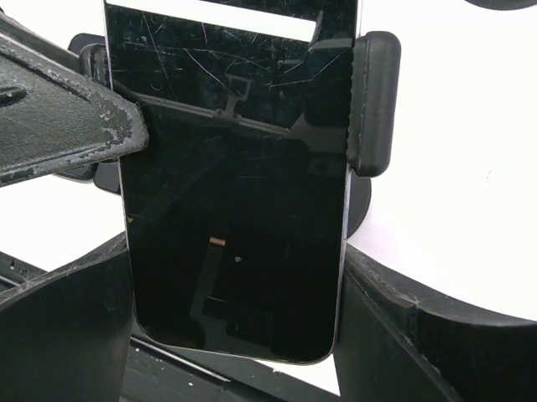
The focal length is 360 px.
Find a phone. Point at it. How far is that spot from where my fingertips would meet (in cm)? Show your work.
Where the fingertips would meet: at (232, 244), depth ~ 14.9 cm
Phone: at (234, 67), depth ~ 9.8 cm
Ahead = object depth - fingertip depth = 9.8 - 14.9 = -5.1 cm
Right of the fingertips ~ 0.1 cm
Down from the fingertips ~ -5.4 cm
Straight-line distance = sqrt(ahead**2 + right**2 + down**2) = sqrt((-5.1)**2 + 0.1**2 + (-5.4)**2) = 7.4 cm
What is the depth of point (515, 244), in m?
0.287
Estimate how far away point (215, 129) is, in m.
0.104
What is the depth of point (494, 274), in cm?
28.7
